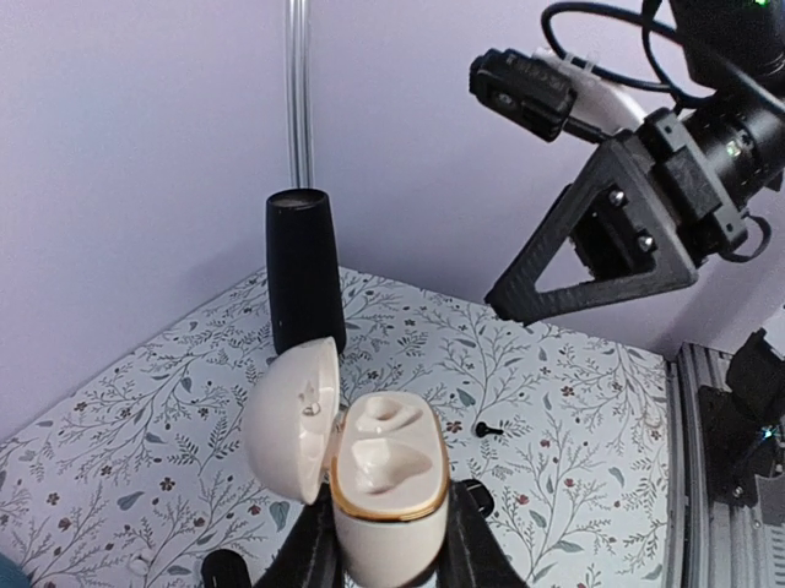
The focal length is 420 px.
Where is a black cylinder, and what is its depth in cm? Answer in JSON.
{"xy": [303, 281], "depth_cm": 46.7}
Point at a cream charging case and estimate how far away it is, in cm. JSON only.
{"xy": [385, 462], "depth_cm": 7.9}
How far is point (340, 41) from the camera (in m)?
0.62
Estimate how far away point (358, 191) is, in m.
0.75
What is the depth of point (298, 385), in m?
0.08
